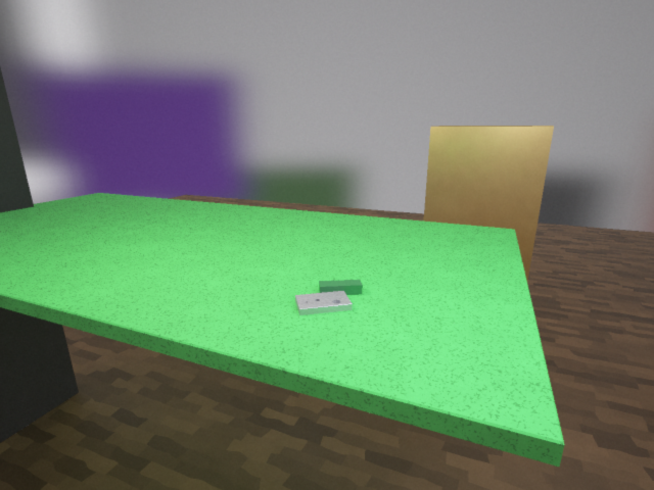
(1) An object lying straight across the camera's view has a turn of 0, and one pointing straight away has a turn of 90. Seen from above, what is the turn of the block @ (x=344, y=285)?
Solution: 5 deg.
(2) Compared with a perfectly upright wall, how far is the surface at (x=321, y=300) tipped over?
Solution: 89 deg.
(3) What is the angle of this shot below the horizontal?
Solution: 17 deg.
